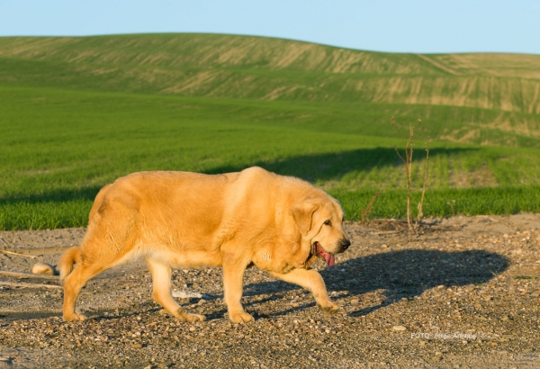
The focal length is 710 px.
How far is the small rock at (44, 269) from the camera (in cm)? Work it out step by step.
Opposite edges: (31, 269), (57, 271)
Physical span ≈ 37.8 cm
Span in pixels = √((57 - 31)² + (271 - 269)²) = 26 px
Depth = focal length · physical span / span in pixels = 710 · 37.8 / 26 = 1032.2 cm
